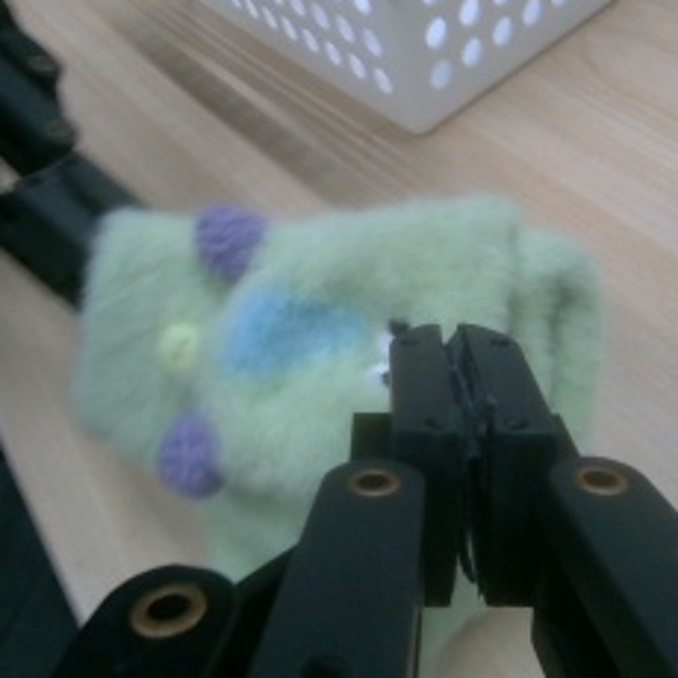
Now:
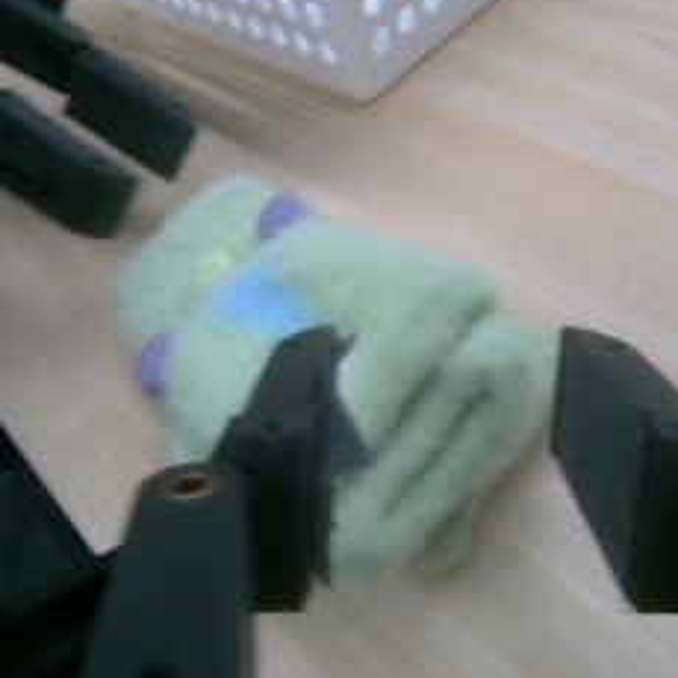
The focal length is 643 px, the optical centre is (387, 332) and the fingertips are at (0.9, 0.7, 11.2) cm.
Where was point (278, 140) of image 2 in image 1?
[321, 166]
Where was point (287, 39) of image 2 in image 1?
[342, 60]
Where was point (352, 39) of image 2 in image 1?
[409, 71]
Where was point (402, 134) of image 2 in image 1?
[452, 177]
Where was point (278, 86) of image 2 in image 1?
[330, 106]
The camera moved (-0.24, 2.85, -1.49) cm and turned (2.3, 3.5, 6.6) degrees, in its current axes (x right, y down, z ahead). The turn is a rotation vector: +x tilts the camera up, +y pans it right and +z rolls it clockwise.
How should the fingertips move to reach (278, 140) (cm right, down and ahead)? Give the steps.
In image 1: (321, 166)
Lens distortion: small
Without the rotation = (321, 166) rotated by (-2.3, -3.5, -6.6) degrees = (265, 203)
Disparity in y = 203 − 140 = 63 px
Pixels from centre = 203 − 332 = -129 px
Depth = (focal length × move down − pixels from centre × move ahead) ÷ disparity = (643 × 2.85 − (-129) × (-1.49)) ÷ 63 = (1832.55 − 192.21) ÷ 63 = 1640.34 ÷ 63 = 26.0 cm
Right of the camera = (x − centre x) × depth ÷ focal length = (278 − 387) × 26.0 ÷ 643 = -4.4 cm
Down from the camera = (y − centre y) × depth ÷ focal length = (140 − 332) × 26.0 ÷ 643 = -7.8 cm
From the fingertips = (right, down, depth) − fingertips = (-4.4, -7.8, 26.0) − (0.9, 0.7, 11.2) = (-5.3, -8.5, 14.8) cm
Would closing now pinch that exact spot? no
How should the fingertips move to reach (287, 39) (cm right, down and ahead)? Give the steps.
In image 1: (342, 60)
Lens distortion: small
Without the rotation = (342, 60) rotated by (-2.3, -3.5, -6.6) degrees = (274, 97)
Disparity in y = 97 − 39 = 58 px
Pixels from centre = 97 − 332 = -235 px
Depth = (focal length × move down − pixels from centre × move ahead) ÷ disparity = (643 × 2.85 − (-235) × (-1.49)) ÷ 58 = (1832.55 − 350.15) ÷ 58 = 1482.4 ÷ 58 = 25.6 cm
Right of the camera = (x − centre x) × depth ÷ focal length = (287 − 387) × 25.6 ÷ 643 = -4.0 cm
Down from the camera = (y − centre y) × depth ÷ focal length = (39 − 332) × 25.6 ÷ 643 = -11.7 cm
From the fingertips = (right, down, depth) − fingertips = (-4.0, -11.7, 25.6) − (0.9, 0.7, 11.2) = (-4.9, -12.4, 14.4) cm
Would closing now pinch that exact spot? no
